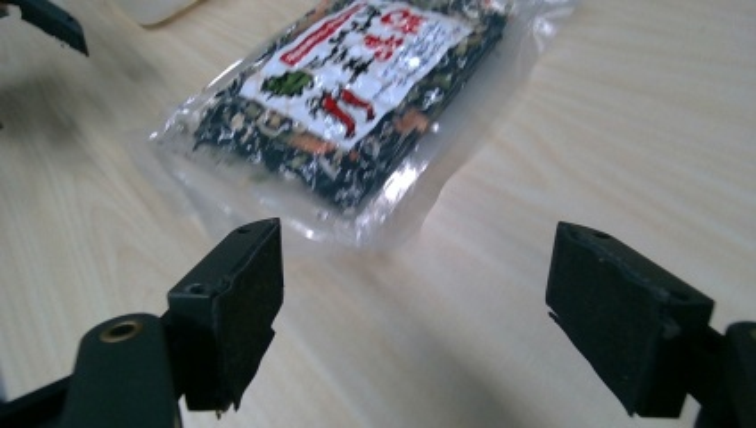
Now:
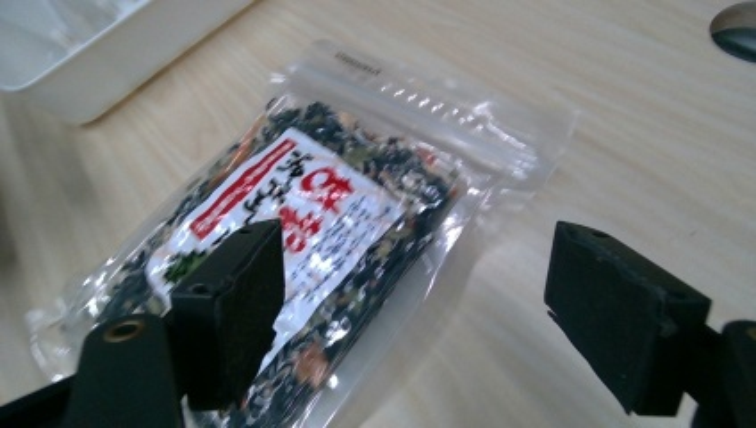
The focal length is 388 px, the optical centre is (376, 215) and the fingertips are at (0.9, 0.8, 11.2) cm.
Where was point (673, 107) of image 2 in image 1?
out of view
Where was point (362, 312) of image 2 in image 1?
[451, 86]
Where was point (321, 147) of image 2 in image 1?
[391, 2]
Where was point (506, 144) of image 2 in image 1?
out of view
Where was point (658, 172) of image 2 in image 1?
out of view
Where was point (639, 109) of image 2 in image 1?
out of view
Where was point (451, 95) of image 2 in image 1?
out of view
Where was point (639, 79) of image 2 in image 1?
out of view
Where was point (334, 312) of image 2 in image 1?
[426, 90]
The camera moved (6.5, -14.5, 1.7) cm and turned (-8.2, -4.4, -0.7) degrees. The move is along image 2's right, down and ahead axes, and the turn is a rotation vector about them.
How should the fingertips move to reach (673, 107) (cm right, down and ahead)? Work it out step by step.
Same point in image 1: out of view, so can't triangulate
Depth by eye ≈ 20.0 cm
Right of the camera ≈ 15.5 cm
Down from the camera ≈ -5.6 cm
From the fingertips = (right, down, depth) − fingertips = (15.5, -5.6, 20.0) − (0.9, 0.8, 11.2) = (14.6, -6.4, 8.8) cm
Between the fingers? no
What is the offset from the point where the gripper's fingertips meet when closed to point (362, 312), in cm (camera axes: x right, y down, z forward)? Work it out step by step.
Same point in image 1: (451, 86)
Lens distortion: small
Corrected for the turn = (451, 86) rotated by (8.2, 4.4, 0.7) degrees = (490, 19)
Disparity in y = 19 − 312 = -293 px
Pixels from centre = 19 − 215 = -196 px
Depth = (focal length × move down − pixels from centre × move ahead) ÷ disparity = (388 × (-14.5) − (-196) × 1.7) ÷ (-293) = (-5626 − (-333.2)) ÷ (-293) = -5292.8 ÷ (-293) = 18.1 cm
Right of the camera = (x − centre x) × depth ÷ focal length = (362 − 376) × 18.1 ÷ 388 = -0.7 cm
Down from the camera = (y − centre y) × depth ÷ focal length = (312 − 215) × 18.1 ÷ 388 = 4.5 cm
From the fingertips = (right, down, depth) − fingertips = (-0.7, 4.5, 18.1) − (0.9, 0.8, 11.2) = (-1.6, 3.7, 6.9) cm
Between the fingers? no
